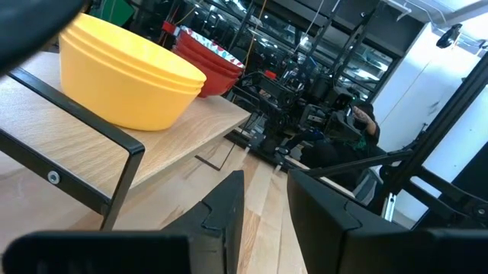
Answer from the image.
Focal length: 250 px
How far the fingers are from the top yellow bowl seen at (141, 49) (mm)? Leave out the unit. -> 208
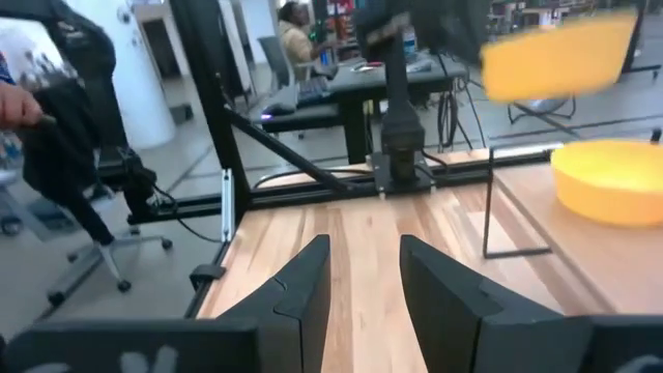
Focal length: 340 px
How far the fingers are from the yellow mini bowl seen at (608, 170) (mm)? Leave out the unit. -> 340
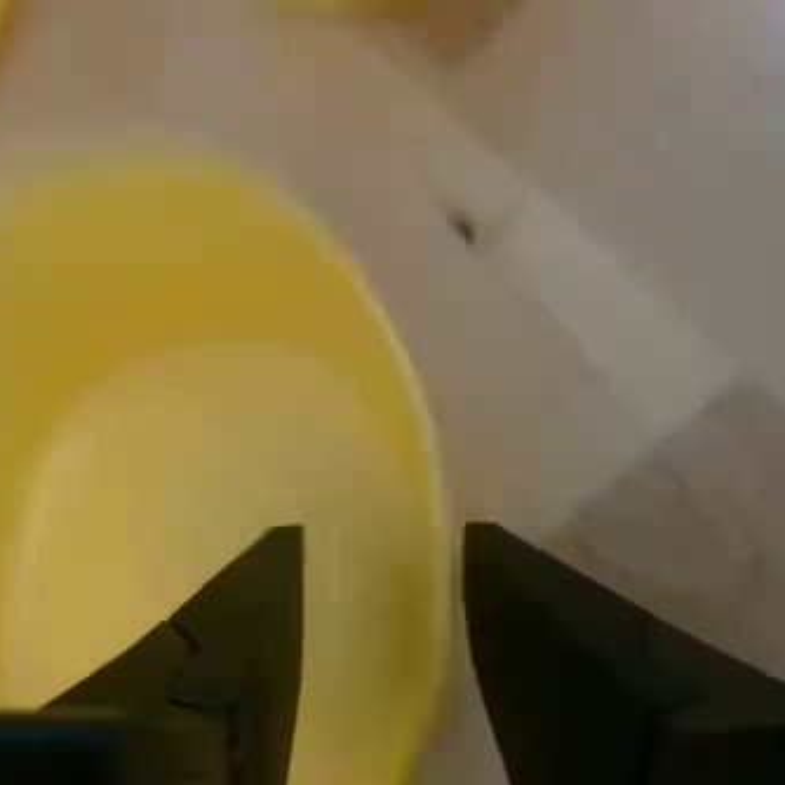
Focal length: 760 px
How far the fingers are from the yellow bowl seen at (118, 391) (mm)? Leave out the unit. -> 69
